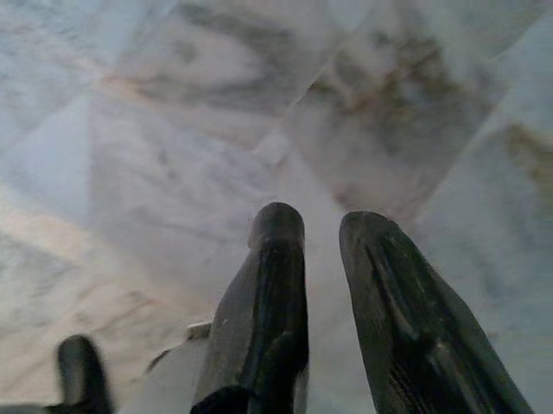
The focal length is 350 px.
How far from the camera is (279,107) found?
2.246 ft

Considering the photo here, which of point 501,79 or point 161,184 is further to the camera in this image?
point 501,79

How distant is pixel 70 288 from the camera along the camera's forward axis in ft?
2.069

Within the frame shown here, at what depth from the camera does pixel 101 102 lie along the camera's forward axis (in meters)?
0.678

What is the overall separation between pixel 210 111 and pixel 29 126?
0.348 meters

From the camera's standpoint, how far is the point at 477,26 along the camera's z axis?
84.8cm

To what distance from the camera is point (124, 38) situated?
698mm

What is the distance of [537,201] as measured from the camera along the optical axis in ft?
2.700

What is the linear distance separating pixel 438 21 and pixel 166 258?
79.8 cm

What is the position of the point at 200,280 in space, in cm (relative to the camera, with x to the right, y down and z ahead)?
(-14.2, 14.1, 64.0)

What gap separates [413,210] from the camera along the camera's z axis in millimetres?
701

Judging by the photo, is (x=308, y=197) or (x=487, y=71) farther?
(x=487, y=71)

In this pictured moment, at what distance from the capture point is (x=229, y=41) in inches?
27.55

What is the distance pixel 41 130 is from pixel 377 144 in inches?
25.74

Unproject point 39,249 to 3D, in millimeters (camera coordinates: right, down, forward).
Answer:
(-437, 84, 637)

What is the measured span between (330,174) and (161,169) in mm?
323

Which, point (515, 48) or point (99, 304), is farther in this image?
point (515, 48)

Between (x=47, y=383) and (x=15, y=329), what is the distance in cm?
11.0

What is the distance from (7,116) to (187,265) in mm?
455

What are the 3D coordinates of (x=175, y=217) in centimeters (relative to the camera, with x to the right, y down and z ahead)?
(-18.9, 2.6, 65.1)

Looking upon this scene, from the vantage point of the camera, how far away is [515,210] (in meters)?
0.806
